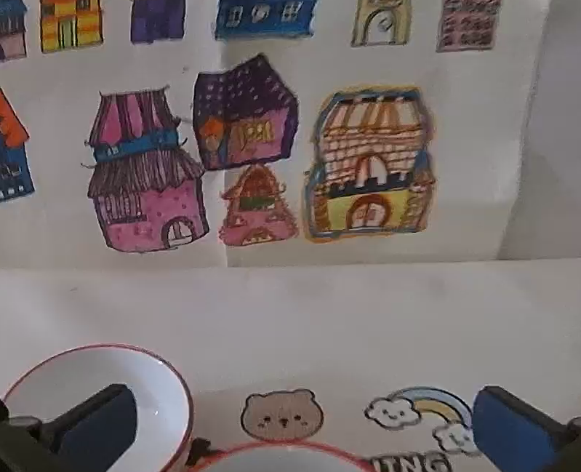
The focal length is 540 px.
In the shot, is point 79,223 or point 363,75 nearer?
point 363,75

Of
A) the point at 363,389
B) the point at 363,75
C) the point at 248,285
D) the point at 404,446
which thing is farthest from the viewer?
the point at 248,285

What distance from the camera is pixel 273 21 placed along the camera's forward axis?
28.8cm

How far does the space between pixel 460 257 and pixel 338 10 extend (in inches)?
7.28

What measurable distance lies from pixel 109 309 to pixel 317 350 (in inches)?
5.20

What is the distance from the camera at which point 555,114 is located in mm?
318

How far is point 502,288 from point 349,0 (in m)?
0.20

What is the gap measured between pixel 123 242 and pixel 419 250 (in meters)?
0.20

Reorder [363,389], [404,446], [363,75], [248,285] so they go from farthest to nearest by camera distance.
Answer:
[248,285], [363,75], [363,389], [404,446]

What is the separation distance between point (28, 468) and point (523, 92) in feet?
1.09

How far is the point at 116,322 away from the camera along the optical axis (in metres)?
0.31

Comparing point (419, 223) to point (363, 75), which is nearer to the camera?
point (363, 75)

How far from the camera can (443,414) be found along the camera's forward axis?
0.809 ft

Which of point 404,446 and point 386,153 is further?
point 386,153

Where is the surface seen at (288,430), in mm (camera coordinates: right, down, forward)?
(-1, 91, 242)

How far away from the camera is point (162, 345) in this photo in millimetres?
293

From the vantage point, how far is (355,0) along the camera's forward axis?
28.3 centimetres

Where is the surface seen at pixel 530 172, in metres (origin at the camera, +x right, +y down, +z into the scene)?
(0.162, -0.045, 0.338)

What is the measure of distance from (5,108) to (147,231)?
5.02 inches

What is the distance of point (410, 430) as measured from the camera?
23.9 cm

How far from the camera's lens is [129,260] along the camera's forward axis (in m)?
0.36

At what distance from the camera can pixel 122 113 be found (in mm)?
310

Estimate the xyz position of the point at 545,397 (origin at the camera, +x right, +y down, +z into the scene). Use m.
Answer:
(0.133, 0.084, 0.250)
